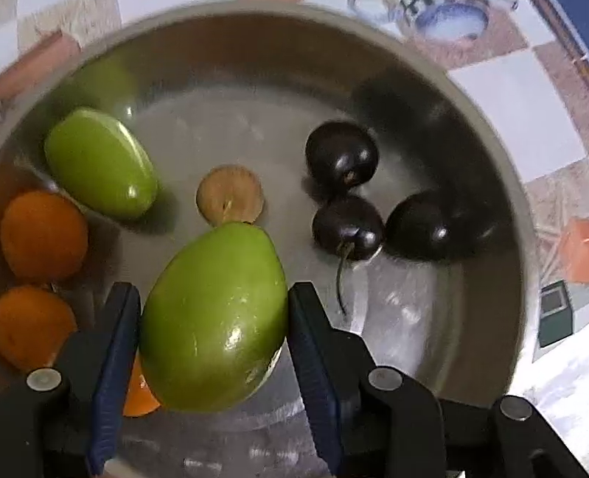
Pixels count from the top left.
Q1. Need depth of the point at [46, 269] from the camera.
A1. 6.3 inches

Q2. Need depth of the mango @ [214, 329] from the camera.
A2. 4.1 inches

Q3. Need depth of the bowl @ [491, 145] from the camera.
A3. 6.1 inches

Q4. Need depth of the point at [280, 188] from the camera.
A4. 7.4 inches

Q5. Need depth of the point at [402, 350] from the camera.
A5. 6.9 inches

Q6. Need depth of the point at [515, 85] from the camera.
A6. 7.6 inches

